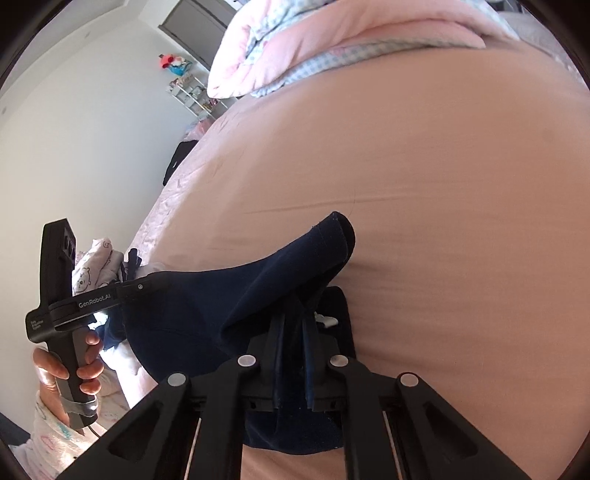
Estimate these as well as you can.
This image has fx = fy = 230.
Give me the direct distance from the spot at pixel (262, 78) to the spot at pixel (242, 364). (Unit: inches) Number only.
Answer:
29.1
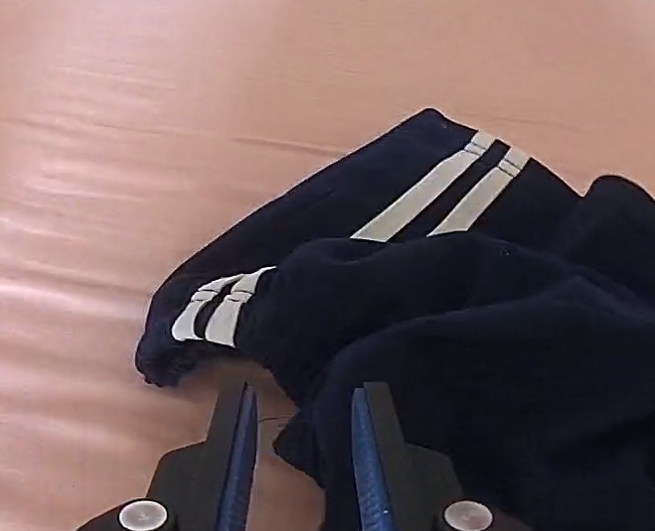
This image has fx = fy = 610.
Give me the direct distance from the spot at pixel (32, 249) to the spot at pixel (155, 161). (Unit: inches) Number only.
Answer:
2.6
